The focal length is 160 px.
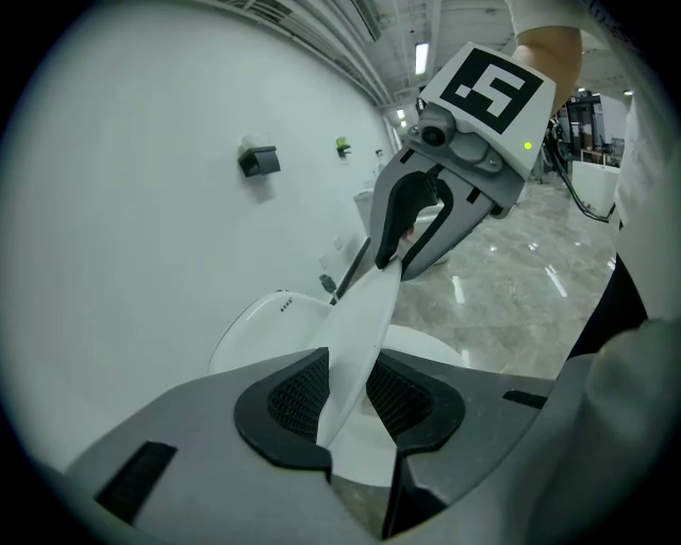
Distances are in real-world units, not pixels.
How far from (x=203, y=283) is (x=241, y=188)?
17.70 inches

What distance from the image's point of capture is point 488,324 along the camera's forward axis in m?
0.67

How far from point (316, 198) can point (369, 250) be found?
90.8 centimetres

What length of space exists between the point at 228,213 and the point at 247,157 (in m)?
0.28

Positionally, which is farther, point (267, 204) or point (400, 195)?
point (267, 204)

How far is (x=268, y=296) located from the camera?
1.484 ft

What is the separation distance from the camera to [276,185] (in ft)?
2.61

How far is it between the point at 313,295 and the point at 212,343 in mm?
636

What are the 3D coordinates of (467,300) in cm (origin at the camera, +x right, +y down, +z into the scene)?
(75.9, 18.6, 84.5)

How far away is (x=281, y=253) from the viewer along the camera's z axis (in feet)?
2.71

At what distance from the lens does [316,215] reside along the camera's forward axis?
1.10 metres

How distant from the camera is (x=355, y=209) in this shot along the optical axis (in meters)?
1.70

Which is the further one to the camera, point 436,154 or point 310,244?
point 310,244

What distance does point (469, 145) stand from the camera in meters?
0.09

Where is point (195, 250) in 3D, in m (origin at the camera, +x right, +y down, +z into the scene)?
(-0.550, -0.074, 0.465)

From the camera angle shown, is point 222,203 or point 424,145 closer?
point 424,145

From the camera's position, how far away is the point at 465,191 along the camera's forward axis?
0.10 meters
